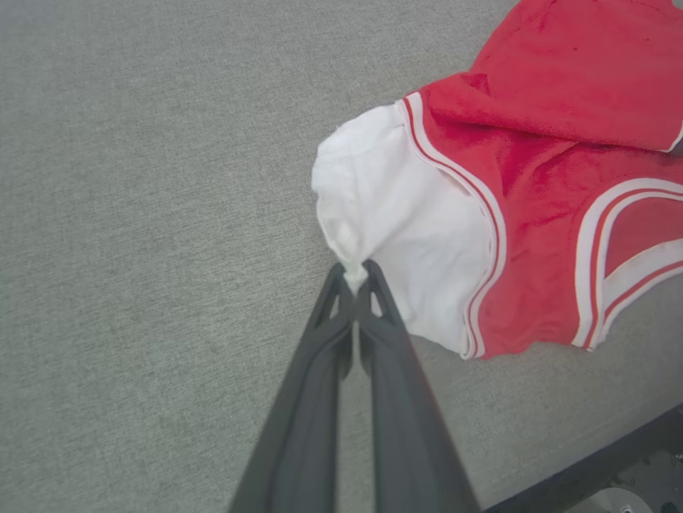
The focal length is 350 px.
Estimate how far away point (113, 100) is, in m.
0.228
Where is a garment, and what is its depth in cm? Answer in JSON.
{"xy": [591, 168], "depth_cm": 22.9}
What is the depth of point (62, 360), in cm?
17.0
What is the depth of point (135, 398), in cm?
16.9
